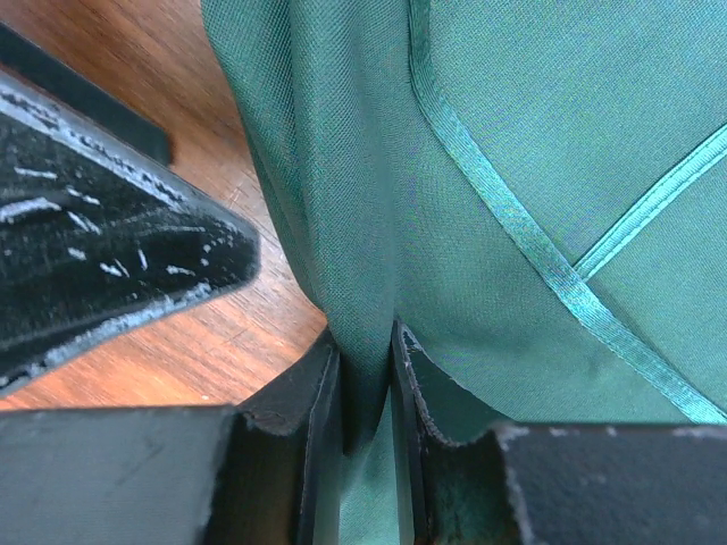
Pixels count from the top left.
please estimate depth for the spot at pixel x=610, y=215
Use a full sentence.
Looking through the camera, the spot at pixel x=610, y=215 is about 13.3cm away.
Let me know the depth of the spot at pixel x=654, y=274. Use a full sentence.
In camera coordinates, the spot at pixel x=654, y=274 has a depth of 13.9cm.
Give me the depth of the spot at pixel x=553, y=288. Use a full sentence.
In this image, the depth of the spot at pixel x=553, y=288 is roughly 14.1cm.
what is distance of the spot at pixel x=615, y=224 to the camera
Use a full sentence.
The distance between the lens and the spot at pixel x=615, y=224 is 13.4cm.
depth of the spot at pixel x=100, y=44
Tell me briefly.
The depth at the spot at pixel x=100, y=44 is 12.4cm.
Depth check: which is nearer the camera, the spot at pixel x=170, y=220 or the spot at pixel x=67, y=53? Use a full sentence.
Of the spot at pixel x=170, y=220 and the spot at pixel x=67, y=53, the lower depth value goes to the spot at pixel x=170, y=220.
